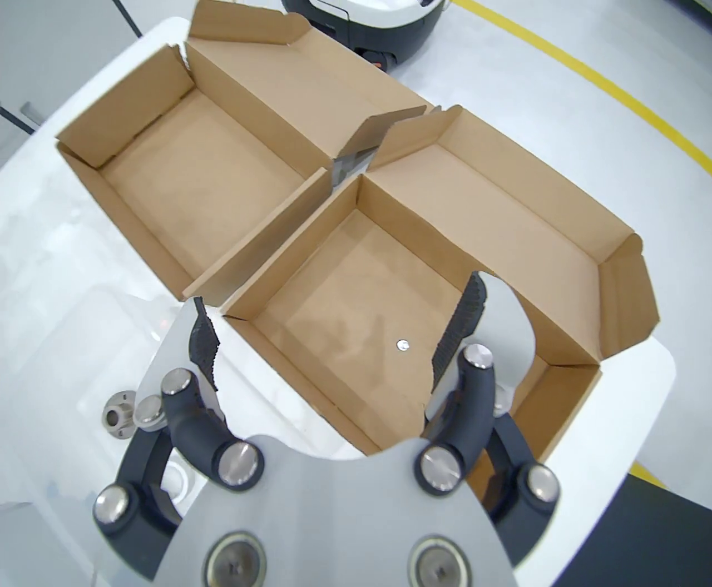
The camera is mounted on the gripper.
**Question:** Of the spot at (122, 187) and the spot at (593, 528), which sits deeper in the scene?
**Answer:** the spot at (122, 187)

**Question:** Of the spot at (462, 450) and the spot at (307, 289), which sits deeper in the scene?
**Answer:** the spot at (307, 289)

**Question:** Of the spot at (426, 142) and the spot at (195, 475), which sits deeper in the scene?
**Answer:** the spot at (426, 142)

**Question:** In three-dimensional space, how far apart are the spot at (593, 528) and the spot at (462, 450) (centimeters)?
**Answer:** about 41.5 cm

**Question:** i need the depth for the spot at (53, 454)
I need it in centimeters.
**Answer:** about 31.0 cm

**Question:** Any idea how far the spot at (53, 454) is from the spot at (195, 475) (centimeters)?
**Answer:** about 19.8 cm

